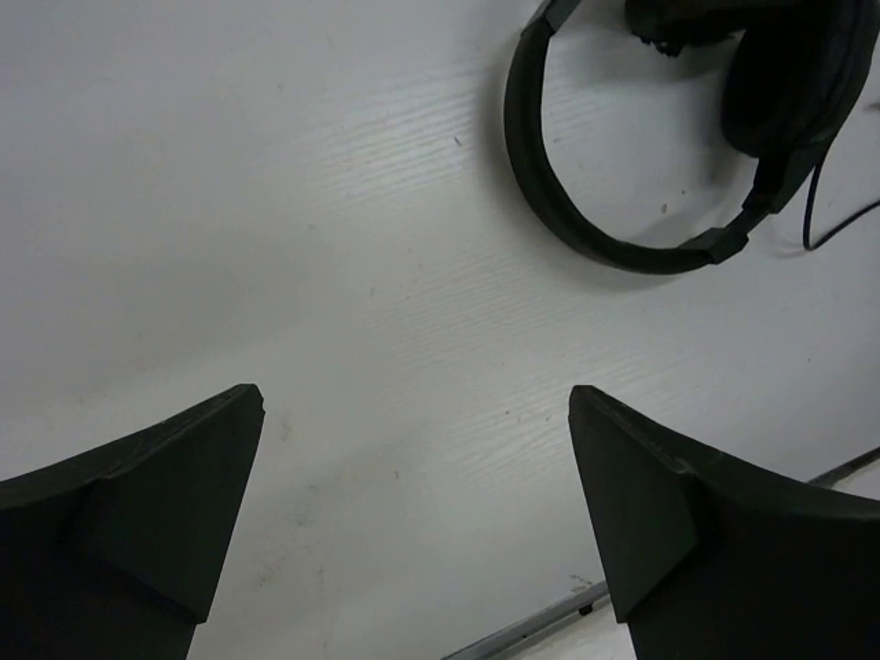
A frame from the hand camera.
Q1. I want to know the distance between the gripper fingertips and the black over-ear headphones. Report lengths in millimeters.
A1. ~262 millimeters.

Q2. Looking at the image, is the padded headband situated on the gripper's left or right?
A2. Right.

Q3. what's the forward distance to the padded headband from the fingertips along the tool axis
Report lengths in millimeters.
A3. ~165 millimeters.

